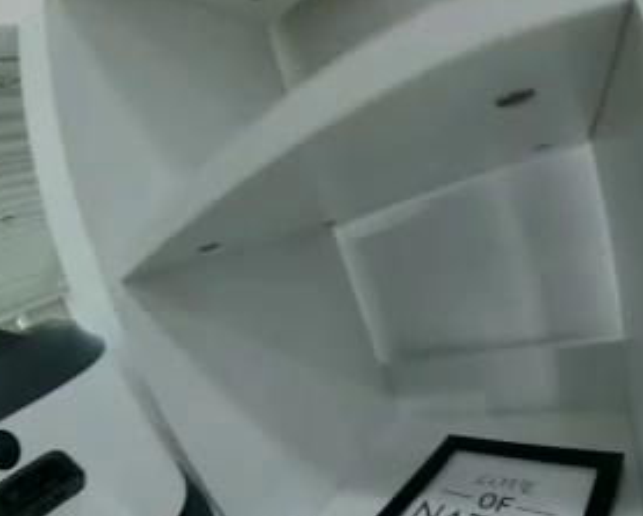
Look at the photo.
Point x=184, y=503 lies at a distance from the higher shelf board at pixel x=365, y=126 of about 28in.
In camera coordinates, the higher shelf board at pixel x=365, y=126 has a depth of 4in.
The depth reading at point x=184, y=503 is 22in.
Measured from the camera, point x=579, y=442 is 8in away.
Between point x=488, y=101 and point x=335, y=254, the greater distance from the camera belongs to point x=335, y=254.
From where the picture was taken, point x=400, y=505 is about 8in away.
